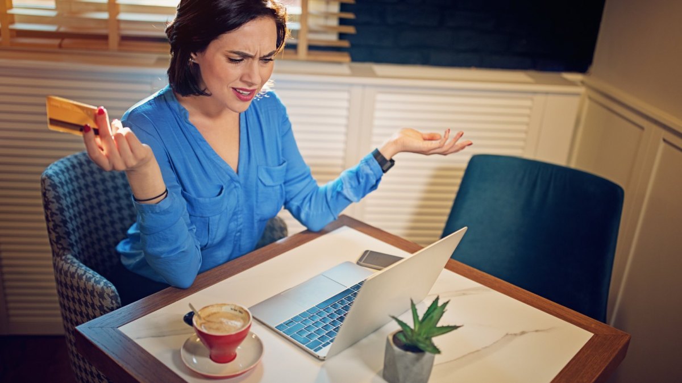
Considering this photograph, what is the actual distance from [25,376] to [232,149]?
1.23 meters

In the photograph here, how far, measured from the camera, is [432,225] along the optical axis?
252 cm

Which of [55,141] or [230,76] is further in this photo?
[55,141]

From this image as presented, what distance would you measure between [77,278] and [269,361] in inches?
21.8

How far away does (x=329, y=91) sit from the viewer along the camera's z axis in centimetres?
224

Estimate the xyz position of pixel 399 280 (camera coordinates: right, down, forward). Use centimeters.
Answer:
(11, 17, 115)

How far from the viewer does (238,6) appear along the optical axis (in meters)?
1.38

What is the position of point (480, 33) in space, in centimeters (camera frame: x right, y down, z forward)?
(57, -64, 247)

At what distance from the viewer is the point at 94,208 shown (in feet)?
5.47

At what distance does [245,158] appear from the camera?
5.19ft

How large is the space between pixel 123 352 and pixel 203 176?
52cm

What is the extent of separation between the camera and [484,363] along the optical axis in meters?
1.16

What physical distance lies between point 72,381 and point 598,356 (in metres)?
1.72

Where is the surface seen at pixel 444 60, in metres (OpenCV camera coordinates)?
(0.42, -0.54, 2.50)

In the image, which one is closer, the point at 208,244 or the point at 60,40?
the point at 208,244

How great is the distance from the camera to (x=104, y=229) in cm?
171

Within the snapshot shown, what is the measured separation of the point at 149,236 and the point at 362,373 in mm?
541

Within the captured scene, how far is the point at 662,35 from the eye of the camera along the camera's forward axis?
195 centimetres

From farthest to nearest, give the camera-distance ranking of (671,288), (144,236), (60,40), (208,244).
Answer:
(60,40), (671,288), (208,244), (144,236)

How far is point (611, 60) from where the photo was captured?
231 centimetres

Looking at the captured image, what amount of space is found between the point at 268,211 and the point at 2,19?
1.20 metres

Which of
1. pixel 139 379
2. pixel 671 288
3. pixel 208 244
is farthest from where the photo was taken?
pixel 671 288

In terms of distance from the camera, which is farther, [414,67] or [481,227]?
[414,67]
